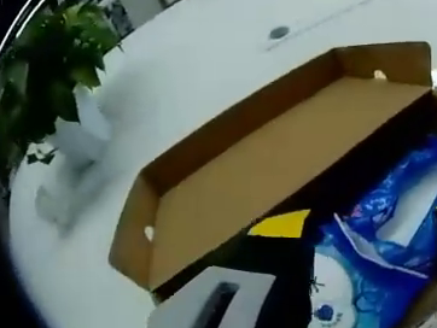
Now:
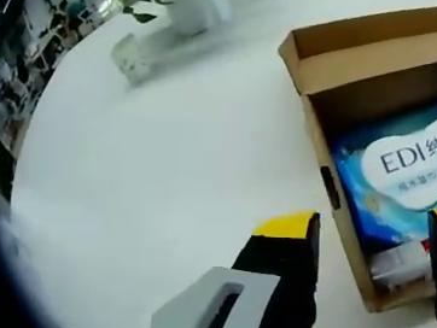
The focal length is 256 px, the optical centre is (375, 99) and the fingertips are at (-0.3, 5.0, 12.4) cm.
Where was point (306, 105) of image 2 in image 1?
[155, 302]
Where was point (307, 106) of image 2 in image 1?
[156, 303]
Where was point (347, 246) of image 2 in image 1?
out of view
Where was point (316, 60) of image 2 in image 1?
[174, 199]
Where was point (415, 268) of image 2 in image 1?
out of view
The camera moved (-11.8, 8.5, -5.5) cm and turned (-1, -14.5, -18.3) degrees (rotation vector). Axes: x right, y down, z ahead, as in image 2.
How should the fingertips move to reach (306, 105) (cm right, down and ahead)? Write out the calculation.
Match in image 1: (155, 302)
Lens distortion: too large to triangulate
Estimated depth ~ 17.9 cm
Right of the camera ~ -5.0 cm
Down from the camera ~ 0.4 cm
Offset = (right, down, depth) - fingertips = (-5.0, 0.4, 17.9) - (-0.3, 5.0, 12.4) = (-4.7, -4.6, 5.5) cm
Between the fingers? no
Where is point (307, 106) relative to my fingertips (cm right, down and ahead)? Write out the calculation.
Match in image 1: (156, 303)
Lens distortion: too large to triangulate
Estimated depth ~ 17.8 cm
Right of the camera ~ -4.9 cm
Down from the camera ~ 0.5 cm
Offset = (right, down, depth) - fingertips = (-4.9, 0.5, 17.8) - (-0.3, 5.0, 12.4) = (-4.6, -4.5, 5.4) cm
Between the fingers? no
